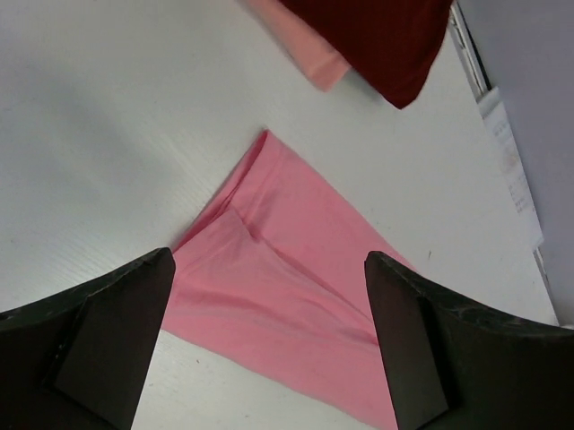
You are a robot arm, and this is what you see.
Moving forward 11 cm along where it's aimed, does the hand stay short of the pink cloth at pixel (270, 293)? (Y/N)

N

